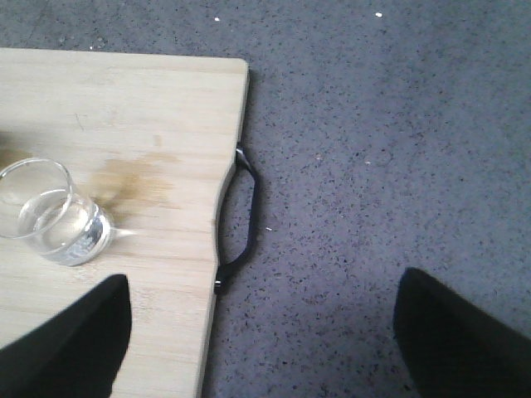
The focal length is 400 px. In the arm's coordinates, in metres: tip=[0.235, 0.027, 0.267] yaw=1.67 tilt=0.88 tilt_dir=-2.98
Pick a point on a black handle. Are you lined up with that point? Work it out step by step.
Black handle: pixel (227, 269)
Spot straight below the gripper: (291, 365)
Offset right in the image ≈ -0.038 m
Offset up in the image ≈ 0.057 m
Image right, in the arm's axes = (cos(yaw), sin(yaw)) = (cos(1.67), sin(1.67)) = (-0.099, 0.995)
Image up, in the arm's axes = (-sin(yaw), cos(yaw)) = (-0.995, -0.099)
Move = offset right × image right + offset up × image up = -0.038 × (-0.099, 0.995) + 0.057 × (-0.995, -0.099) = (-0.053, -0.043) m
Target = tip + move = (0.235, 0.027) + (-0.053, -0.043) = (0.182, -0.016) m
Distance to move = √((-0.053)² + (-0.043)²) = 0.068 m
Lined up (within 0.02 m)? 0.068 ≥ 0.02, so no
